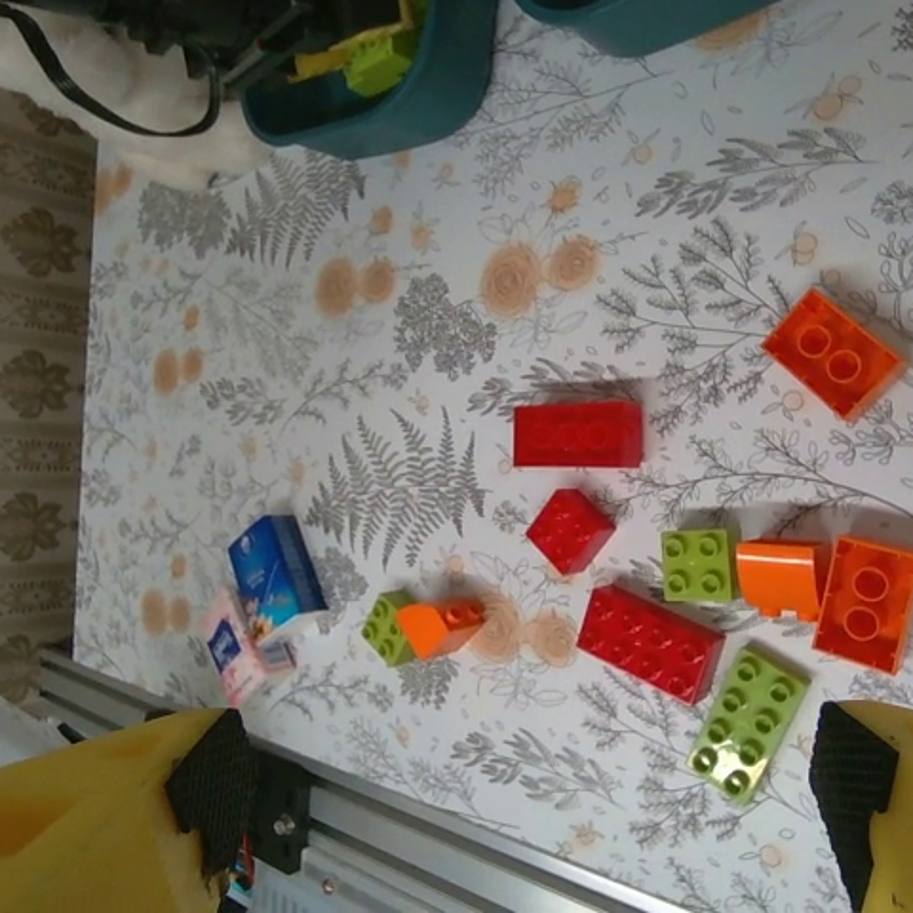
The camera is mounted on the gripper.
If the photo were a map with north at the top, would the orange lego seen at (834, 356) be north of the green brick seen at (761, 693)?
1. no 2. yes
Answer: 2
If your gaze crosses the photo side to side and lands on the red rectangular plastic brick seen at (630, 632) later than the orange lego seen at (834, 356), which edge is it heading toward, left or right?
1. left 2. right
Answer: 1
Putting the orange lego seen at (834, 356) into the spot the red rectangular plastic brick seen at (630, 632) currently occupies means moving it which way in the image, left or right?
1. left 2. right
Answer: 1
